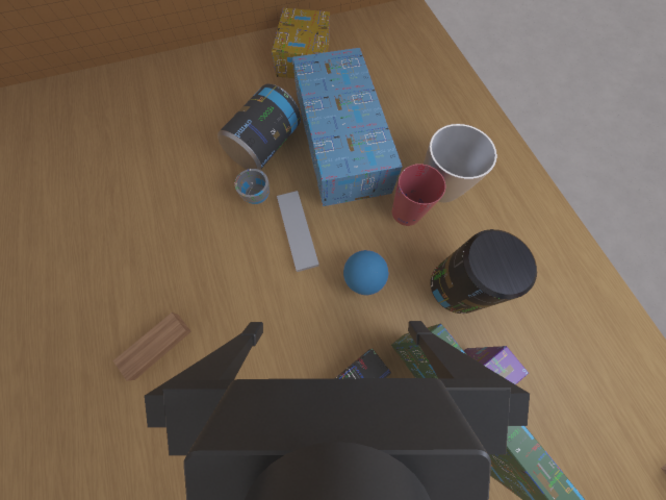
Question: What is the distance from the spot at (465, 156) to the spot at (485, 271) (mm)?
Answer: 215 mm.

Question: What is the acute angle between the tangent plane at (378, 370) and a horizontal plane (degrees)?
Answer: 0 deg.

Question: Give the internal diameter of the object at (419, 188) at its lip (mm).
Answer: 56 mm.

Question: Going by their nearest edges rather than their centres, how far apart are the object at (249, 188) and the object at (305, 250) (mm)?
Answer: 12 mm.

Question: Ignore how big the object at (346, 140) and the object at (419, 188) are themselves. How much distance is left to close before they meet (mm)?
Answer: 9 mm.

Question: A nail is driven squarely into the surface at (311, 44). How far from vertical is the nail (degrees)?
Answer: 0 deg.

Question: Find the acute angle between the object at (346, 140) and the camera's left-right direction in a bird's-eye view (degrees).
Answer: 78 deg.

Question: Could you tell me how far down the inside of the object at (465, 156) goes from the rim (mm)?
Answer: 76 mm.

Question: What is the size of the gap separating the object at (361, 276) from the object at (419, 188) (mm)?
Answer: 67 mm.

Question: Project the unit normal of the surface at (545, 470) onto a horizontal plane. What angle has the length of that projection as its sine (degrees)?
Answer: 0 deg.

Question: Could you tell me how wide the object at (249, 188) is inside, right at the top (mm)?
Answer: 40 mm.

